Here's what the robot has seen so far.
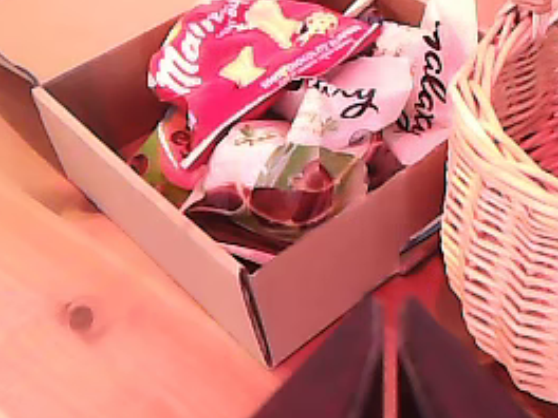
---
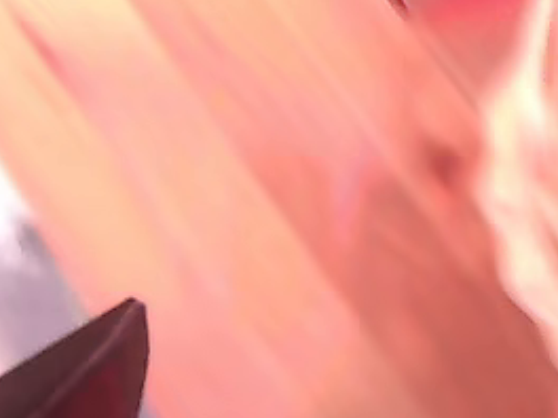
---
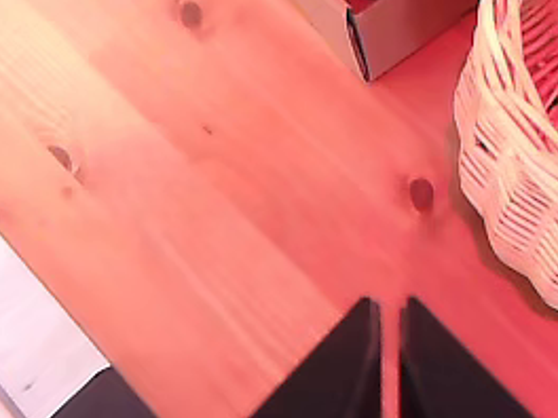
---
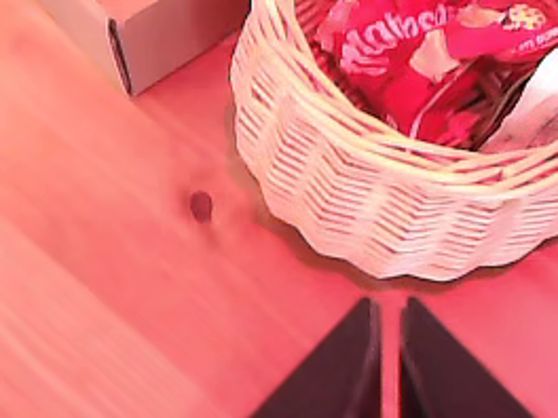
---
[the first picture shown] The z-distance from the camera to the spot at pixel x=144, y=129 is 587 millimeters.
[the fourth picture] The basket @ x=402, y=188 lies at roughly 321 millimeters from the camera.
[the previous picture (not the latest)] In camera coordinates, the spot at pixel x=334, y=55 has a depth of 472 millimeters.
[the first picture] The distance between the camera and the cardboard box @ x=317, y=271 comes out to 430 millimeters.
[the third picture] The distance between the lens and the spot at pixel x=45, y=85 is 498 millimeters.
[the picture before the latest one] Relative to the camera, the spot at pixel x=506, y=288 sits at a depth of 414 millimeters.
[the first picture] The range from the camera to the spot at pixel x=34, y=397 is 463 millimeters.
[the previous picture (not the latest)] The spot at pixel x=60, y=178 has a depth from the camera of 477 millimeters.
